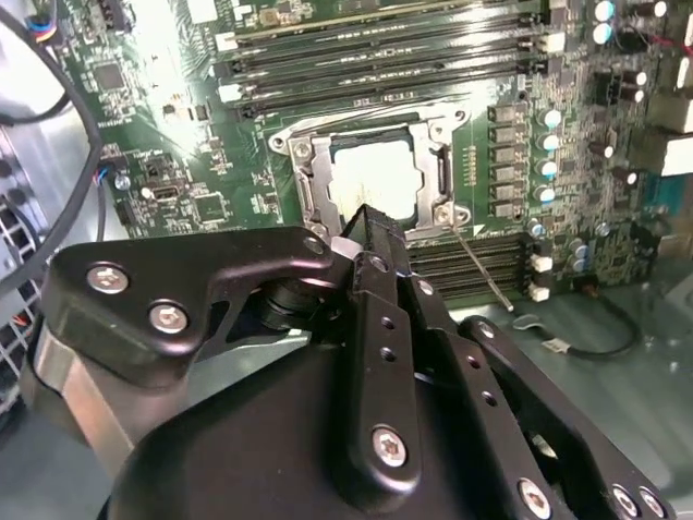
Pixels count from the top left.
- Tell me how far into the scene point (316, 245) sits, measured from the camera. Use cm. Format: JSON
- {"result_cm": 11.6}
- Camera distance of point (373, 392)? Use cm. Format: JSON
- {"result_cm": 7.3}
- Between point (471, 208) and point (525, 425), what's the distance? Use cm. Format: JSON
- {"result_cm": 16.0}
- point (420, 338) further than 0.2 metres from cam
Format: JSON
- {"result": false}
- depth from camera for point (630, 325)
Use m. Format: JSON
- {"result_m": 0.239}
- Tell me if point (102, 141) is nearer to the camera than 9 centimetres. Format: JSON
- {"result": false}
